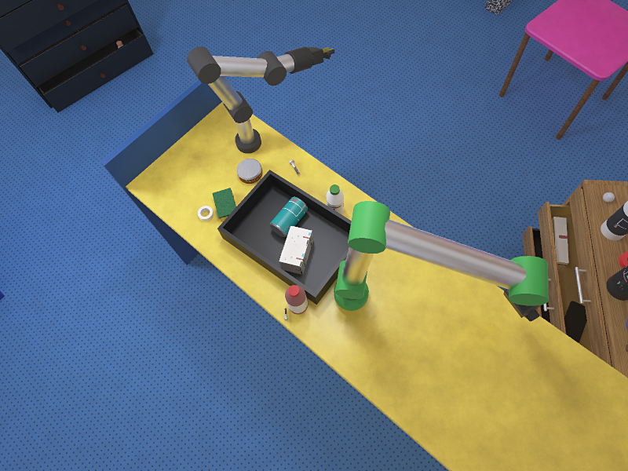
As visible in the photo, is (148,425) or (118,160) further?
(148,425)

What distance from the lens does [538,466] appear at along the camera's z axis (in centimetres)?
123.1

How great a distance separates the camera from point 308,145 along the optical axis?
257.2 centimetres

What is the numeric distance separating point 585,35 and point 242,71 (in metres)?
1.704

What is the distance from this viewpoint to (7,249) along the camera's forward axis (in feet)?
7.936

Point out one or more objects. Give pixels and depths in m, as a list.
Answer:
- box [296, 250]: 1.441 m
- bottle [296, 299]: 1.335 m

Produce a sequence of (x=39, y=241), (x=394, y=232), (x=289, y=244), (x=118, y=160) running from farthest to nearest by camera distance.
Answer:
(x=39, y=241) > (x=118, y=160) > (x=289, y=244) > (x=394, y=232)

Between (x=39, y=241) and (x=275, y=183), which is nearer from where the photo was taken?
(x=275, y=183)

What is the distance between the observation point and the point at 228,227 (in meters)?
1.517

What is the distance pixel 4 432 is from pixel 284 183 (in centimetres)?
166.7

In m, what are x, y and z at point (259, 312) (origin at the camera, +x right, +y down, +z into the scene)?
(-0.250, 0.351, 2.204)

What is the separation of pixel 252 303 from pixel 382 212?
53.31 inches

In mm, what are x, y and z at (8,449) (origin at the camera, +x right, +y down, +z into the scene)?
(-1286, 900, 2021)

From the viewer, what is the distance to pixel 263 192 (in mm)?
1592

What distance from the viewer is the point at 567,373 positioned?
132.1 cm

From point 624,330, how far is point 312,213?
41.73 inches

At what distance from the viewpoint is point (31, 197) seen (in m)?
2.540

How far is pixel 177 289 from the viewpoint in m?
2.275
